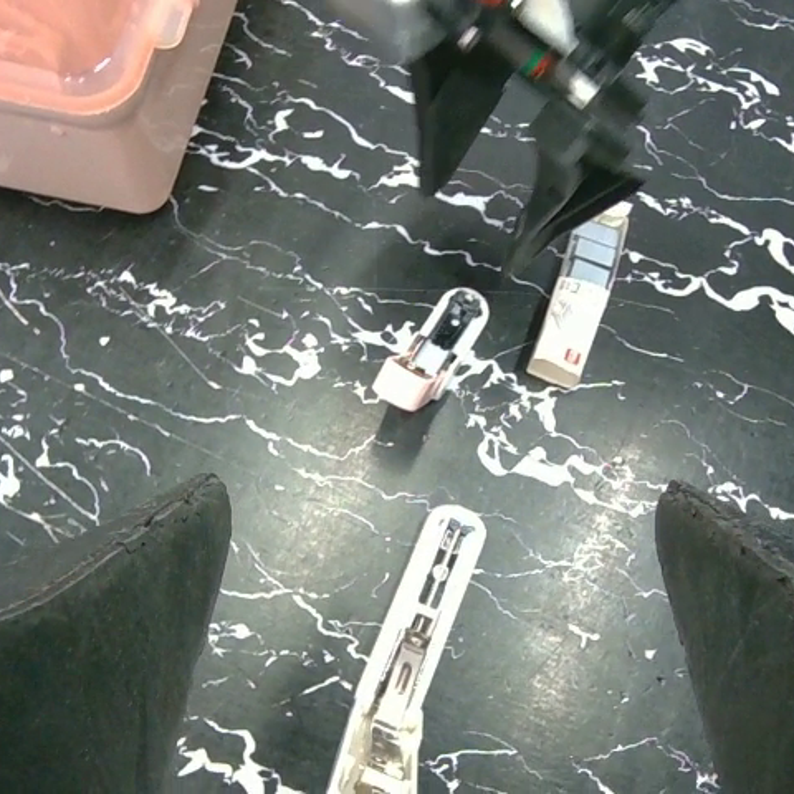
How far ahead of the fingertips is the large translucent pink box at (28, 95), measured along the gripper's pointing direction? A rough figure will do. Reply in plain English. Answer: Depth-wise, along the approach, the large translucent pink box at (28, 95) lies in front of the fingers by 19 cm.
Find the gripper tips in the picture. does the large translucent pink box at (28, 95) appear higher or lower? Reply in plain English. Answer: The large translucent pink box at (28, 95) is higher in the picture.
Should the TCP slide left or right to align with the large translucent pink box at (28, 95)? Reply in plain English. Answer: Relative to the gripper, the large translucent pink box at (28, 95) is on the left.
